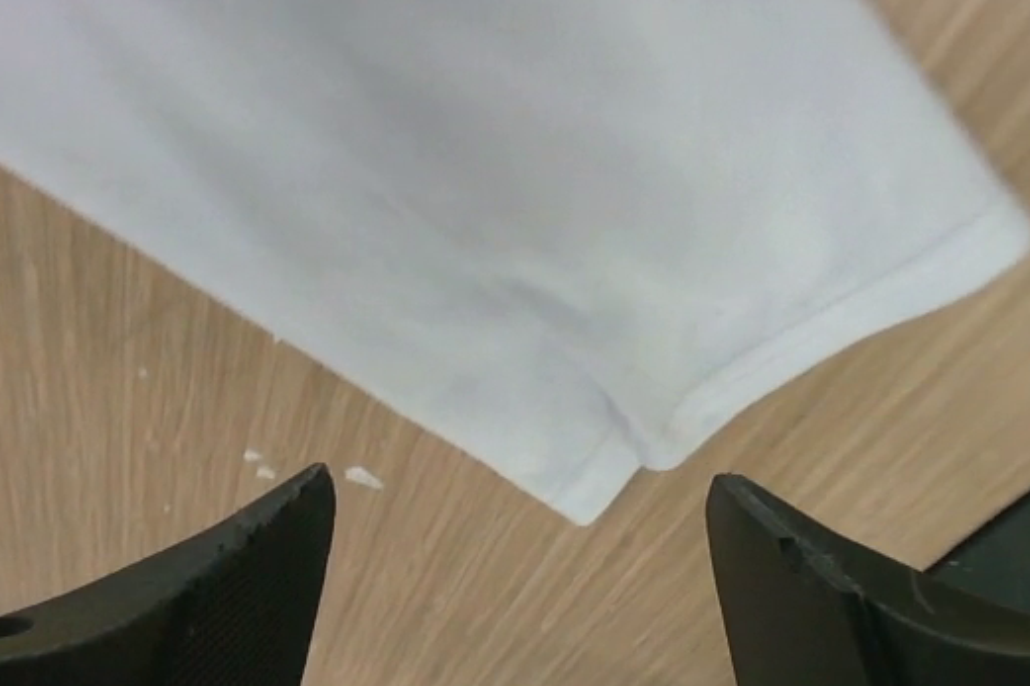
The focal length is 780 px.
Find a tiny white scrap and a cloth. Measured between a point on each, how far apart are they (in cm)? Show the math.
Tiny white scrap: pixel (354, 473), depth: about 30.7 cm
Cloth: pixel (570, 176), depth: about 21.4 cm
Difference across the image: about 12.3 cm
Depth difference = 30.7 - 21.4 = 9.3 cm
Total distance = sqrt(difference across the image^2 + depth difference^2) = sqrt(12.3^2 + 9.3^2) = 15.4 cm
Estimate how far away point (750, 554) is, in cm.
12.1
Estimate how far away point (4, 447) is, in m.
0.320
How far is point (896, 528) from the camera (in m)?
0.296
